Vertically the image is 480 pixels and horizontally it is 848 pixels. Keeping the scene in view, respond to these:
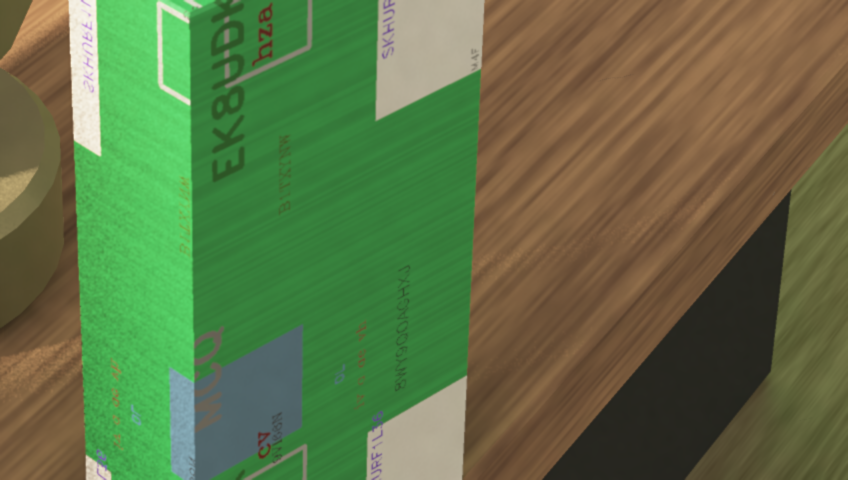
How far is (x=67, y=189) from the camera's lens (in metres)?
0.893

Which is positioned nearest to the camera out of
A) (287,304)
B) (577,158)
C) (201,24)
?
(201,24)

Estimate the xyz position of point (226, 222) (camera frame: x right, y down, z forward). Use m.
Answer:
(-0.042, -0.004, 0.680)

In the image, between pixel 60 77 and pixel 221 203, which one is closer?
pixel 221 203

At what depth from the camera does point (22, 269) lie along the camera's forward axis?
2.726 ft

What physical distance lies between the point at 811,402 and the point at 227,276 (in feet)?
5.559

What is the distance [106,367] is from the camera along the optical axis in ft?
2.360

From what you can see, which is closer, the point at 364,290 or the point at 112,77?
the point at 112,77

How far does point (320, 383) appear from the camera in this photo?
0.729m

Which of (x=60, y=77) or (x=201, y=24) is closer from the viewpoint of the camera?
(x=201, y=24)

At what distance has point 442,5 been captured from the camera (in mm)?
702

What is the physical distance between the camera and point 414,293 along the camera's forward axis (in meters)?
0.741

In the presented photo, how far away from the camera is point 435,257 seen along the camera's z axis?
0.741 metres

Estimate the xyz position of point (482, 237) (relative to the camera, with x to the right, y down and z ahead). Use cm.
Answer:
(1.6, -0.1, 88.0)

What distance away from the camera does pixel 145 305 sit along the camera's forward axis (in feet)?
2.288

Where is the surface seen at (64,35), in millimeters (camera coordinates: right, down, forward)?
(-108, -62, 963)

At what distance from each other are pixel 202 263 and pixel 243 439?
0.180 ft

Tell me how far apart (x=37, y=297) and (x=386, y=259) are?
15.5 cm

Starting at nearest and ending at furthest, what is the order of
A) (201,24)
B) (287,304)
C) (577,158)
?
1. (201,24)
2. (287,304)
3. (577,158)

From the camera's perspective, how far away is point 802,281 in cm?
247.6

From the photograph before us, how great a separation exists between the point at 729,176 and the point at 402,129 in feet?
0.717

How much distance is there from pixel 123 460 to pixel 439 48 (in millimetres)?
120

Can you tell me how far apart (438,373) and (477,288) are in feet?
0.328
